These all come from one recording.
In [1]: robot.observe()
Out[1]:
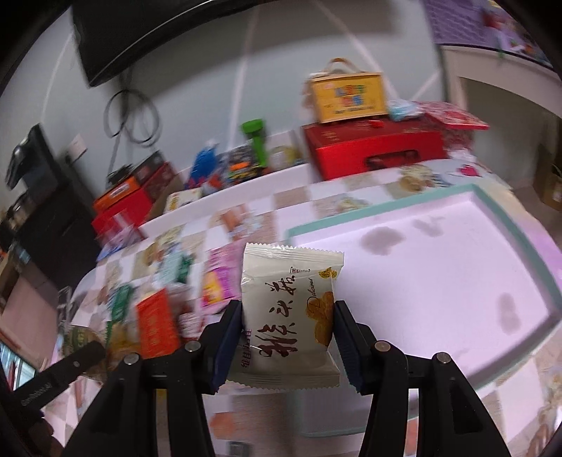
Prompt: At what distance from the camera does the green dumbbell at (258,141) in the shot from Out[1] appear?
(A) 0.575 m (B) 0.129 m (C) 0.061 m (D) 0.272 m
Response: (A)

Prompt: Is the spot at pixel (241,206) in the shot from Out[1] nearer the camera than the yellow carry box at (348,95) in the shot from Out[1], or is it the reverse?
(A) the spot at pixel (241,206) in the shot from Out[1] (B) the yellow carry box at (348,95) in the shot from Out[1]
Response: (A)

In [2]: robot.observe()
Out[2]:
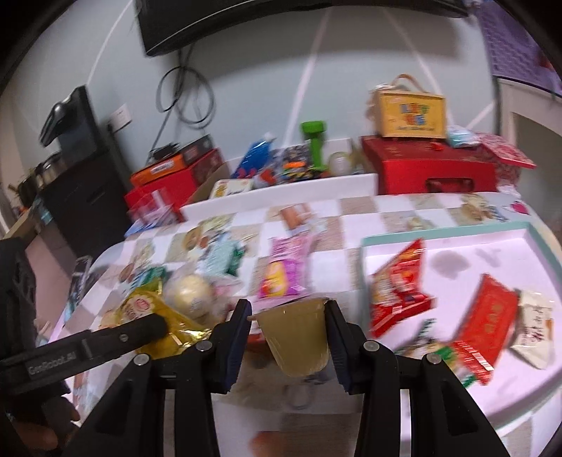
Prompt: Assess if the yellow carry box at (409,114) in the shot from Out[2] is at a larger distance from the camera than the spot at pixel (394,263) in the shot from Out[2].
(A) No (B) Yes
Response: (B)

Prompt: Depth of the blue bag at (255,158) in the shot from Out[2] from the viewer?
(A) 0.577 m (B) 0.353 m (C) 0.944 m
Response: (A)

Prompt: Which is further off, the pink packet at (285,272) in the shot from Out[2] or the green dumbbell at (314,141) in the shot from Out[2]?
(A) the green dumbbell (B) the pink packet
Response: (A)

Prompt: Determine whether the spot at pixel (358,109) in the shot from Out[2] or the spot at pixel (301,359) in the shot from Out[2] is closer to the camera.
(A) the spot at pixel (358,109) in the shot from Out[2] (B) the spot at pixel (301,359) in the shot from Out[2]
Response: (B)

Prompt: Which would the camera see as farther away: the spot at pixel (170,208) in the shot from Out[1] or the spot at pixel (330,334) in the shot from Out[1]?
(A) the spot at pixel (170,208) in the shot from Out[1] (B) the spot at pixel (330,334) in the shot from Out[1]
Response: (A)

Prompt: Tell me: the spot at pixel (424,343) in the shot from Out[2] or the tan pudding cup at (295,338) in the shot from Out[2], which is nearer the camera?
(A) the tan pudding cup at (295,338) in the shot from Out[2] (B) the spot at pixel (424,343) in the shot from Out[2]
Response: (A)

